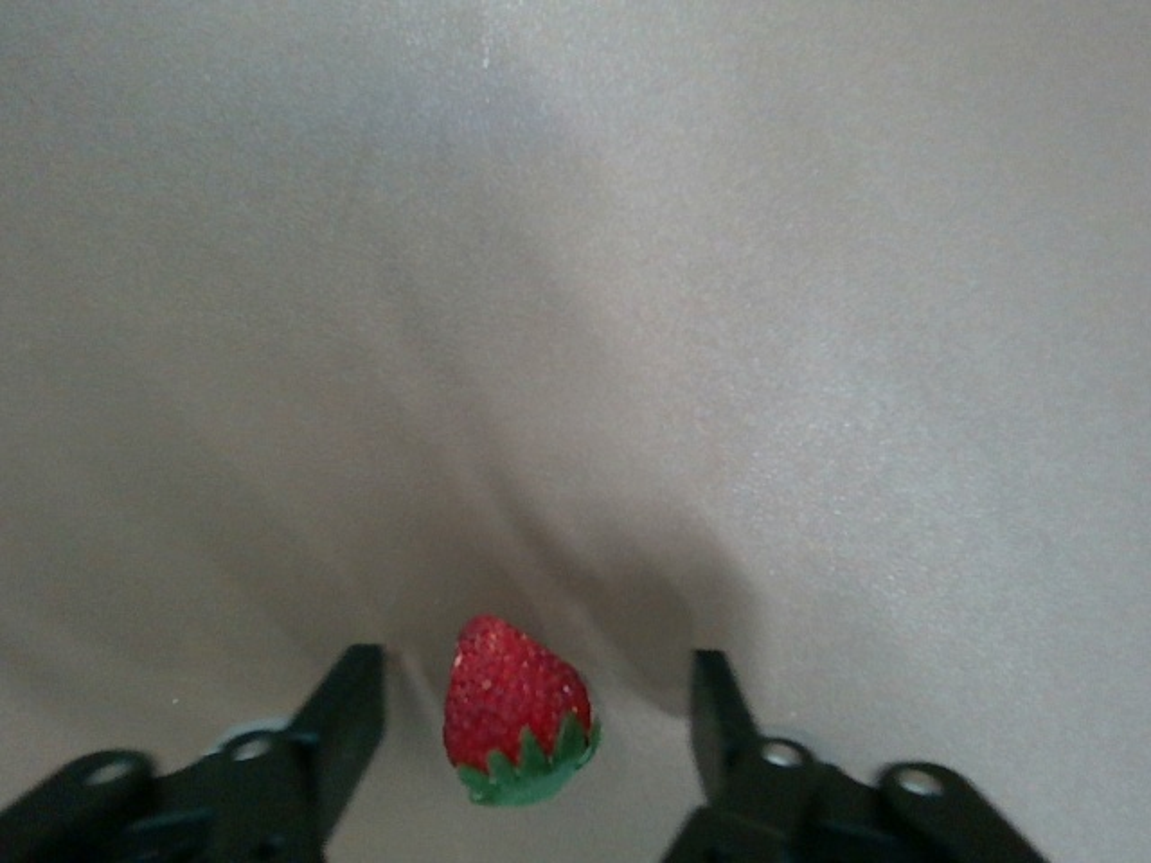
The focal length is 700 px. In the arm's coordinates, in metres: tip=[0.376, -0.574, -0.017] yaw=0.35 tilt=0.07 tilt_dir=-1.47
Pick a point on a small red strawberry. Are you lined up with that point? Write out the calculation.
Small red strawberry: pixel (522, 732)
Going straight down, the gripper lands at: (537, 702)
Offset right in the picture ≈ 0.000 m
Offset up in the picture ≈ 0.012 m (measured in the arm's xy plane; from this camera angle, the point appears below the landing spot)
Picture right, in the arm's axes = (cos(yaw), sin(yaw)) = (cos(0.35), sin(0.35)) = (0.939, 0.343)
Picture up, in the arm's axes = (-sin(yaw), cos(yaw)) = (-0.343, 0.939)
Move = offset right × picture right + offset up × picture up = 0.000 × (0.939, 0.343) + 0.012 × (-0.343, 0.939) = (-0.004, 0.011) m
Goal = tip + move = (0.376, -0.574) + (-0.004, 0.011) = (0.372, -0.563) m
Length of the move = √((-0.004)² + 0.011²) = 0.012 m
Lined up (within 0.02 m)? 0.012 < 0.02, so yes
